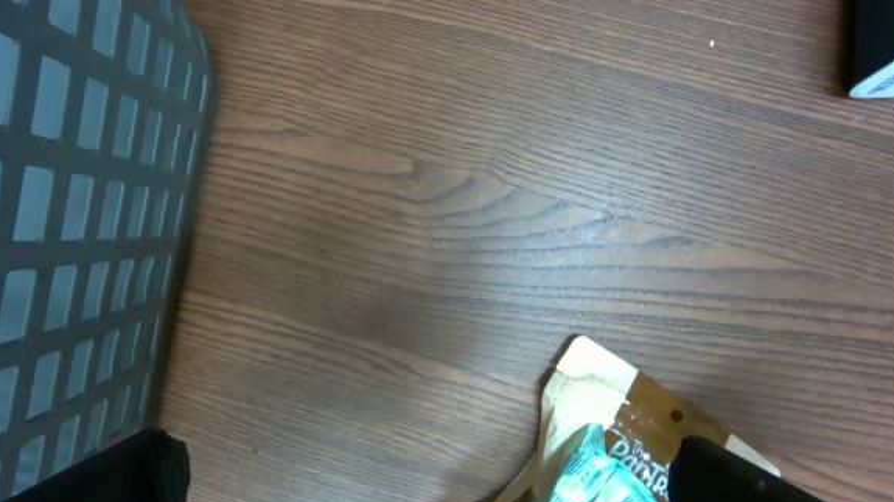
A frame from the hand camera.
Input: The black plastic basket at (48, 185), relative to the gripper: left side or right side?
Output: Left.
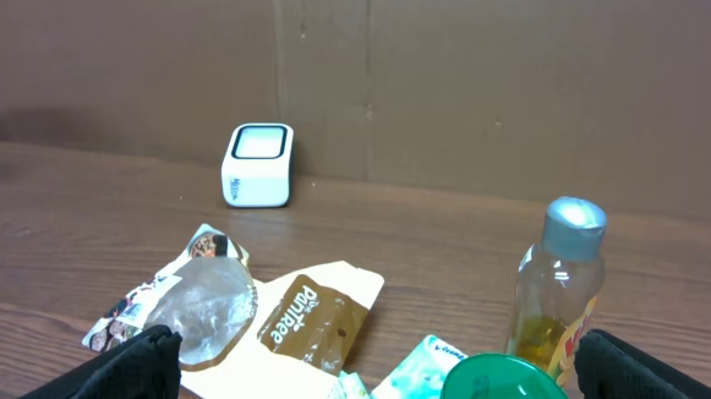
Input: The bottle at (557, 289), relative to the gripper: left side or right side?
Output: Right.
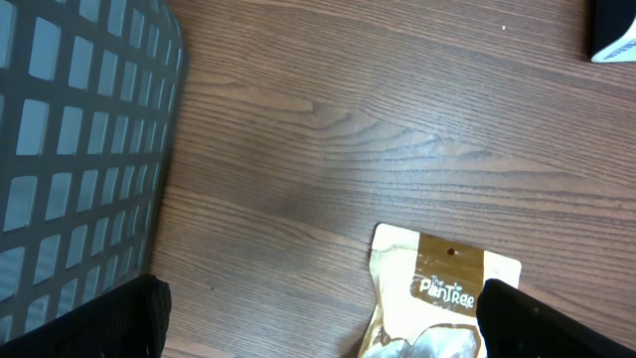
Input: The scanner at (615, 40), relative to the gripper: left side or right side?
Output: Right.
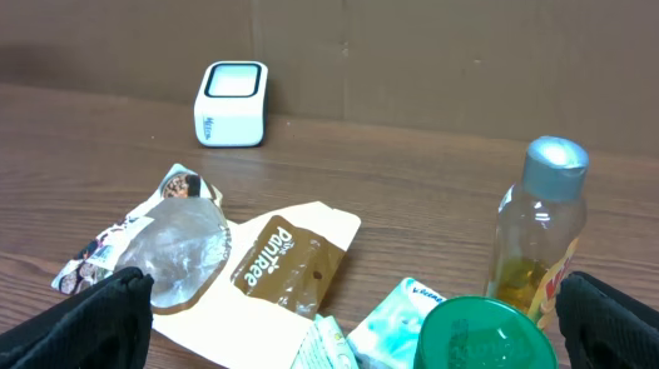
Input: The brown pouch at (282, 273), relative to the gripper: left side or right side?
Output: Left.
